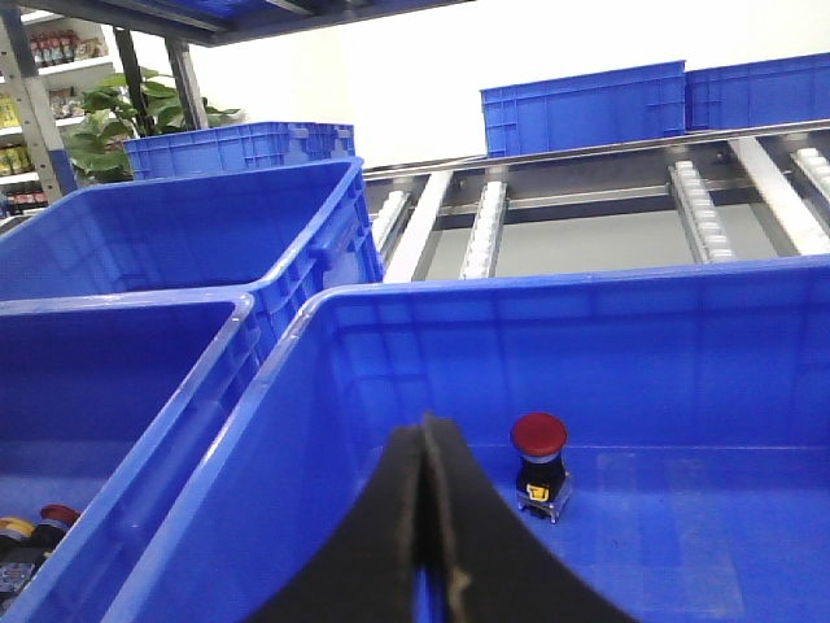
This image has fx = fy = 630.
Tell me the sideways distance I'd have to cover to line up with the red button seen at <537, 435>. Tell me briefly.
8.5 centimeters right.
How far ahead of your fingertips is the red button seen at <537, 435>, counting only the way the gripper faces? Tell me briefly.
Approx. 27.8 centimeters.
